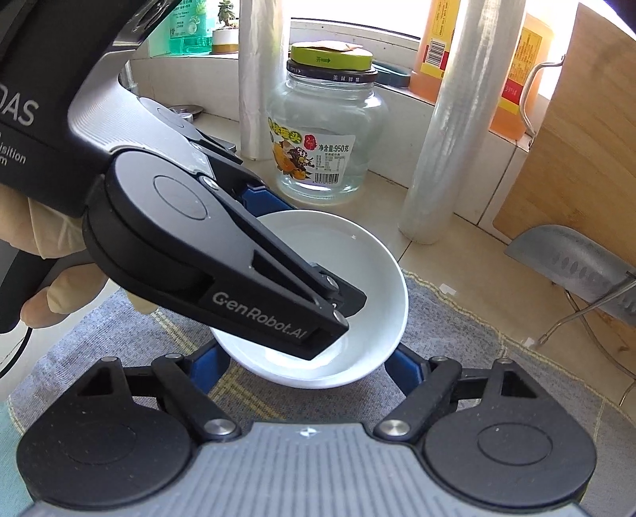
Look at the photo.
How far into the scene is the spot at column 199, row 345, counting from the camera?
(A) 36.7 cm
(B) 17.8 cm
(B)
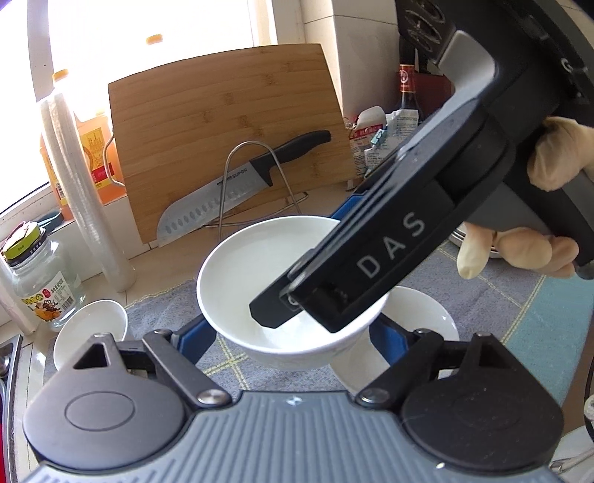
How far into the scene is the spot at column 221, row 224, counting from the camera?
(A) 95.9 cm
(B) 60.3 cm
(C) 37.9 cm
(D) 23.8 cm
(C)
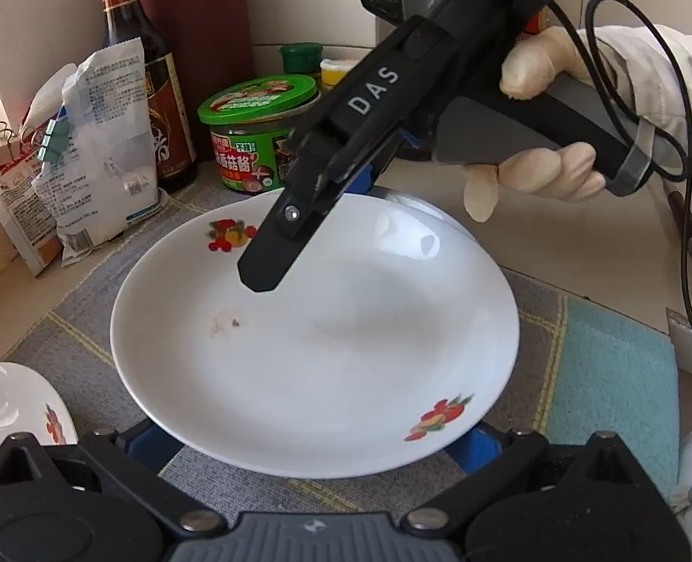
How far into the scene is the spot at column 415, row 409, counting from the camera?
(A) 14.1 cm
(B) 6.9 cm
(A)
